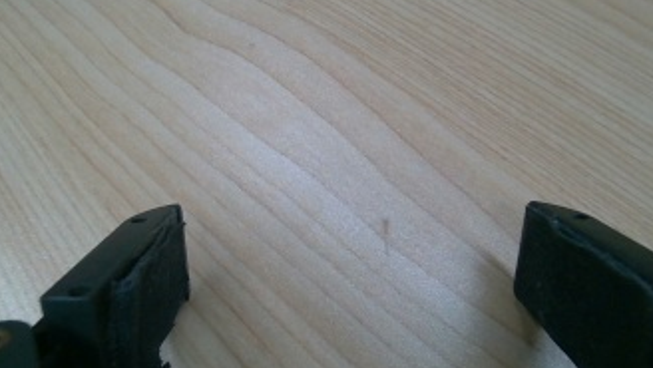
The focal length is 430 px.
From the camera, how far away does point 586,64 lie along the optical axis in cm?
14.2

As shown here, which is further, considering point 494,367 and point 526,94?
point 526,94

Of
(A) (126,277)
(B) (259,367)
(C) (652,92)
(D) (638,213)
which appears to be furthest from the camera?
(C) (652,92)

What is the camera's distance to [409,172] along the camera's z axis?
120mm

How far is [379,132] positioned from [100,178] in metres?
0.079

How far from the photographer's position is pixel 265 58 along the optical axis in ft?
0.460

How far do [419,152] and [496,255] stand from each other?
0.114 feet

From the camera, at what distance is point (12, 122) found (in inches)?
4.91

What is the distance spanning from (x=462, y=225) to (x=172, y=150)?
82mm

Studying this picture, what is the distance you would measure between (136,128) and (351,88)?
2.56 inches

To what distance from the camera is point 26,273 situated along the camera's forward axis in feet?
0.335

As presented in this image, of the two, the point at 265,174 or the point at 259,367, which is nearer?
the point at 259,367

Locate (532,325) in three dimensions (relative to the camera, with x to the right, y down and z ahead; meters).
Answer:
(0.047, 0.033, 0.100)

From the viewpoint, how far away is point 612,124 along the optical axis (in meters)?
0.130

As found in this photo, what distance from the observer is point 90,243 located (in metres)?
0.107

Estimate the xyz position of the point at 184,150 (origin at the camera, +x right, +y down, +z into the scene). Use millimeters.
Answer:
(-40, -10, 121)

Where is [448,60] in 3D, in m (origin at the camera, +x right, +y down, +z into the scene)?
(0.039, -0.040, 0.141)

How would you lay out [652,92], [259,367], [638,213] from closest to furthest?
[259,367] → [638,213] → [652,92]

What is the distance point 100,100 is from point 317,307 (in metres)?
0.091

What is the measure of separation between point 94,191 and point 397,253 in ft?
0.267

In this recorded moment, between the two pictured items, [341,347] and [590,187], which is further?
[590,187]

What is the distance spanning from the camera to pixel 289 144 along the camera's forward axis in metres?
0.123

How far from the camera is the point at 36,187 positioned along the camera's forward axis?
4.49 inches
